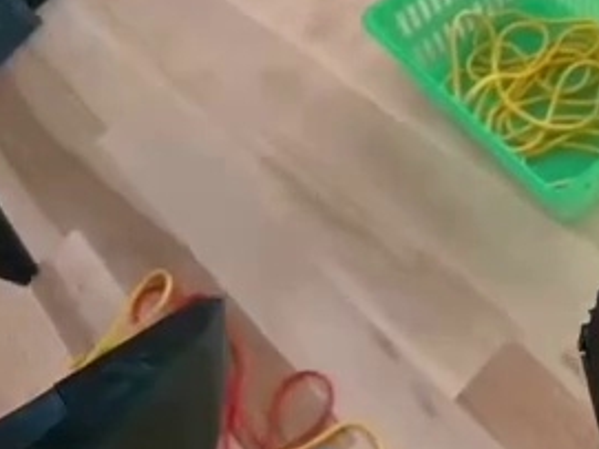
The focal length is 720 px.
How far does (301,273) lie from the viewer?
1.250 feet

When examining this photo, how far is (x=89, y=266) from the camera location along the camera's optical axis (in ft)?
1.447

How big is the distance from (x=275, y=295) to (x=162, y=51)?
0.220m

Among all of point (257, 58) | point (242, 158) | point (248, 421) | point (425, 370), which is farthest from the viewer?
point (257, 58)

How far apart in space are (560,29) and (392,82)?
0.320ft

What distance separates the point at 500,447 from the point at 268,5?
32.5cm

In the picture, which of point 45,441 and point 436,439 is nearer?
point 45,441

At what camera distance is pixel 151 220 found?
1.442 ft

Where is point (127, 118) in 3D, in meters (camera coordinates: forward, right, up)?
(0.490, -0.115, 0.072)

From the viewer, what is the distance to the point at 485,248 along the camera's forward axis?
1.137 feet

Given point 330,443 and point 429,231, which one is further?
point 429,231

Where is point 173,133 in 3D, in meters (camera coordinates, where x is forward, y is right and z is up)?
(0.466, -0.080, 0.058)

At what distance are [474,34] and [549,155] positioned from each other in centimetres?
9.1

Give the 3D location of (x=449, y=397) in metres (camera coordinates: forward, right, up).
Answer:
(0.321, 0.068, -0.077)

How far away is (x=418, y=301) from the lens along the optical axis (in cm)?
34.8

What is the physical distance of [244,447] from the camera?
0.349 m

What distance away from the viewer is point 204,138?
454mm

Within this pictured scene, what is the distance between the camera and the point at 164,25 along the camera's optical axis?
0.521 meters

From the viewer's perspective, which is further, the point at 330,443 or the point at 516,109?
the point at 516,109

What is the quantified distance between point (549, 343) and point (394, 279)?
8.1cm

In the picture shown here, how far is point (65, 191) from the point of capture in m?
0.480

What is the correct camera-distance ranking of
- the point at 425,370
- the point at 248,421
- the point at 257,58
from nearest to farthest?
the point at 425,370 → the point at 248,421 → the point at 257,58

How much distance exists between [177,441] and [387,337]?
0.269m
